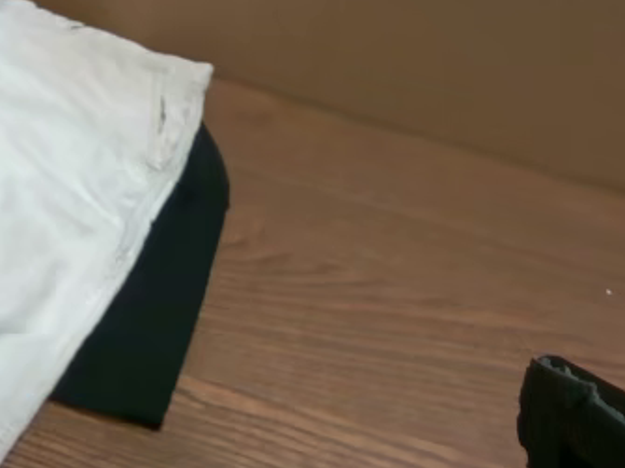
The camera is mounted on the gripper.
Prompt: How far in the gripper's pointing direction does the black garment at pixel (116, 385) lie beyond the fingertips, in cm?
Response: 13.8

